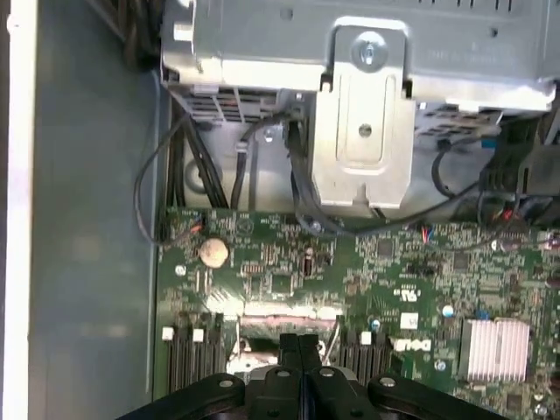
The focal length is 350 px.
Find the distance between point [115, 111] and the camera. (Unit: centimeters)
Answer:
Roughly 16.8 cm.
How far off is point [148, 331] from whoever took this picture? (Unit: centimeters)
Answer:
Roughly 24.0 cm.
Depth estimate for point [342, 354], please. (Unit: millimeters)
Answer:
Roughly 251 mm.
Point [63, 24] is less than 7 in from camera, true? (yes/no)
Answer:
Yes.
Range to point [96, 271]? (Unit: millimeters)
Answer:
Roughly 157 mm.
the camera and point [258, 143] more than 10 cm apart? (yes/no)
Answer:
Yes.
